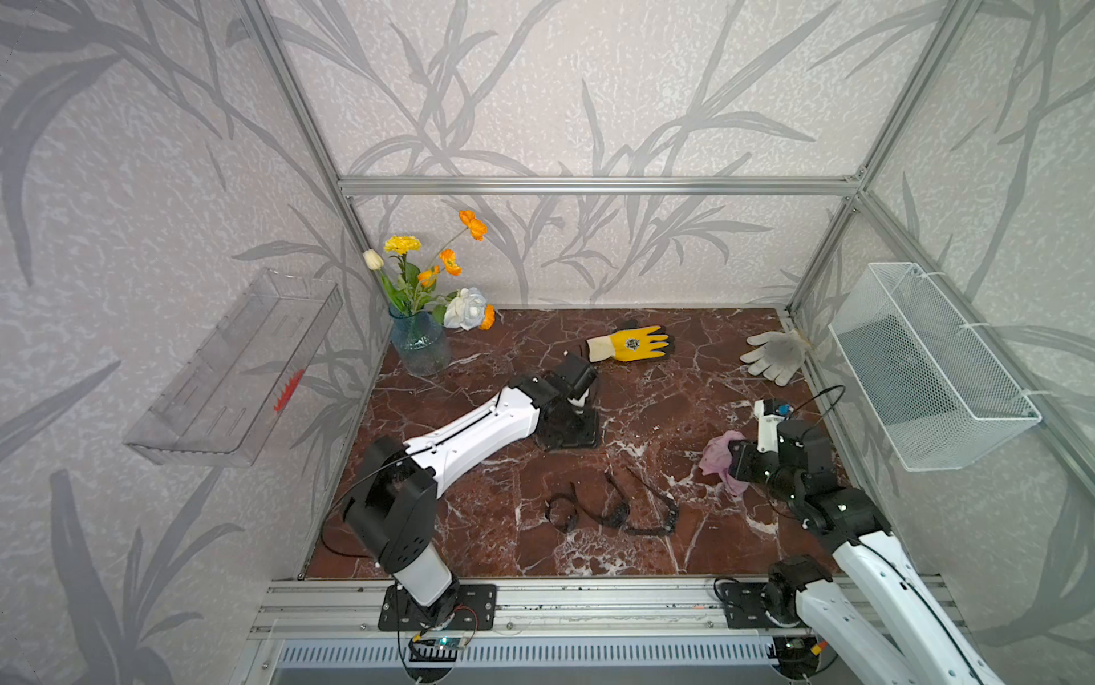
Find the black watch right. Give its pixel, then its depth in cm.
(672, 524), 80.5 cm
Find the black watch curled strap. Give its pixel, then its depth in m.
(560, 512), 0.862 m
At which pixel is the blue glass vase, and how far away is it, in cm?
(424, 353), 102.4 cm
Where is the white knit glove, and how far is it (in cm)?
(779, 354), 112.0 cm
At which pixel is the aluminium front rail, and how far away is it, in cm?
(695, 608), 76.3 cm
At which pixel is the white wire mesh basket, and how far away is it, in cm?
(890, 340), 98.9 cm
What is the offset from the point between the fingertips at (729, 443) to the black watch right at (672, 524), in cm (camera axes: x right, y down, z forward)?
-10.8, 15.5, 0.3
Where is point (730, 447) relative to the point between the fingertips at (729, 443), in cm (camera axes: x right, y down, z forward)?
-0.3, 0.4, -1.4
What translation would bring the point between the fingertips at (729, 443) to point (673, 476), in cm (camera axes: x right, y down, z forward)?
-8.1, 9.7, 10.8
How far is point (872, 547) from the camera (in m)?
0.503
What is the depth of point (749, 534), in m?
0.835
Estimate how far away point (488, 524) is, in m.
0.848
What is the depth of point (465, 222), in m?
0.858
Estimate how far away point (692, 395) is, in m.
1.044
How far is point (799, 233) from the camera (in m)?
1.096
